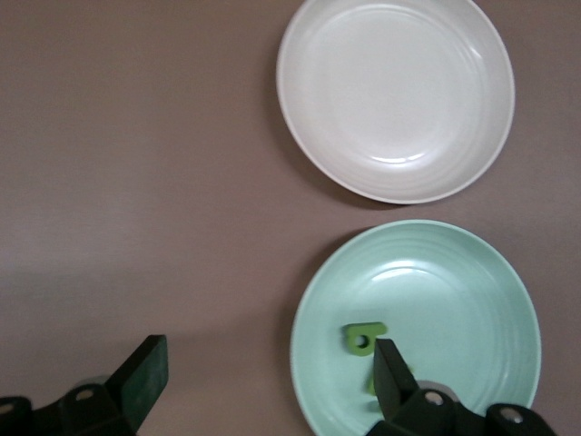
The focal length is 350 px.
What's the sideways direction that gets the gripper clear of the round pale green plate at 452,303?
=> left
Relative to the cream plate at 396,88, how far left/right, up/down and forward/back is the round pale green plate at 452,303, using the camera's directions?
=> right 1.7 in, then down 7.3 in, then back 0.5 in
